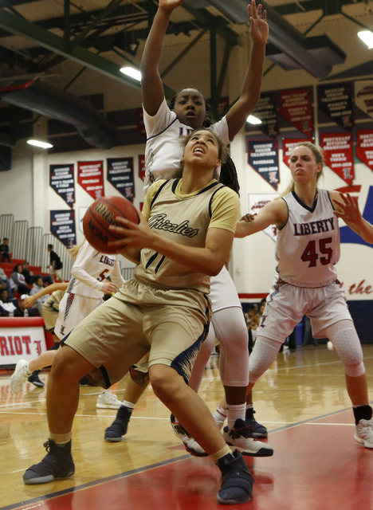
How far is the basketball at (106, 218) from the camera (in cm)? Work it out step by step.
Endpoints: (126, 198), (92, 247)
Real span ~ 24.3 cm
Apparent span = sqrt((126 - 92)**2 + (247 - 198)**2) = 60 px
Focal length ~ 660 px
Distance from the camera = focal length * real span / apparent span = 660 * 24.3 / 60 = 267.3 cm
